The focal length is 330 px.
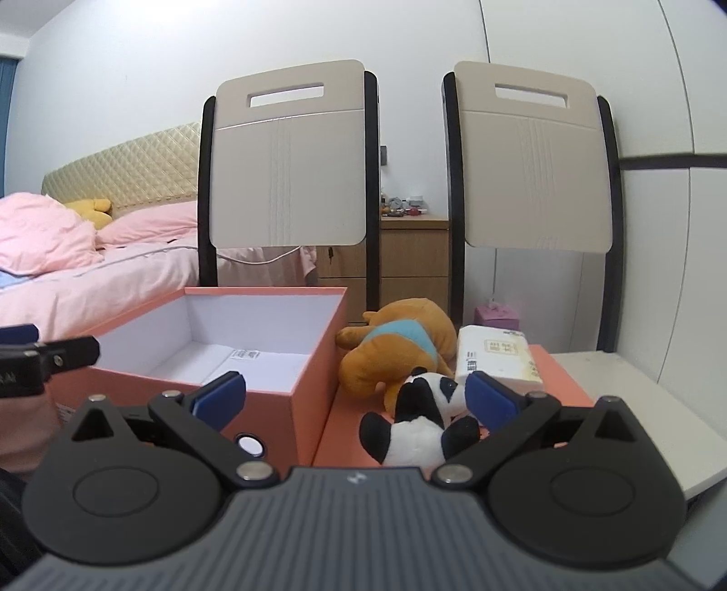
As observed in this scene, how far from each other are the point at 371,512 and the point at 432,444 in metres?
0.205

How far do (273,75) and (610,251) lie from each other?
722 mm

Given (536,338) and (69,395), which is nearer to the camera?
(69,395)

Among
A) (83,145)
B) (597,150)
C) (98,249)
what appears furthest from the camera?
(83,145)

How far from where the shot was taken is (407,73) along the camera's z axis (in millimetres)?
1244

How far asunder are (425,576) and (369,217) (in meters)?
0.540

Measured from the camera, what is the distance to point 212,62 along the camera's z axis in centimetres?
129.2

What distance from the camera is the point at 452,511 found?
1.79 inches

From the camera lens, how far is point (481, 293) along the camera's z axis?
148.0cm

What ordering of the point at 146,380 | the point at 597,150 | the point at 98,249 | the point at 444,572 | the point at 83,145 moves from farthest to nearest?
the point at 83,145 > the point at 98,249 > the point at 597,150 > the point at 146,380 > the point at 444,572

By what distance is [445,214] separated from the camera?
1.392m

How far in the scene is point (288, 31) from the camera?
1230 millimetres

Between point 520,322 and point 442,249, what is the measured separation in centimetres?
42.4

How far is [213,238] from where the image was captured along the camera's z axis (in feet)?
1.994

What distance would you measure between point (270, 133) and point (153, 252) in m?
0.339

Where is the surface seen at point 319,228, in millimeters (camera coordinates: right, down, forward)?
(-55, -113, 570)

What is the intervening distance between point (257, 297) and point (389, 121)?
1.102 meters

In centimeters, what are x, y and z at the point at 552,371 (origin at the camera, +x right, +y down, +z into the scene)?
(27.8, 10.5, 40.4)

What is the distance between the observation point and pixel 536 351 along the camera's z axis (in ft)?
1.534

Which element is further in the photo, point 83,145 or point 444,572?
point 83,145

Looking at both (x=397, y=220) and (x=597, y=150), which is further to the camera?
(x=397, y=220)

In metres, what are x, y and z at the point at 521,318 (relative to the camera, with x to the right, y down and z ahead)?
(0.607, 0.084, 1.111)

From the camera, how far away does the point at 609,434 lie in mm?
67
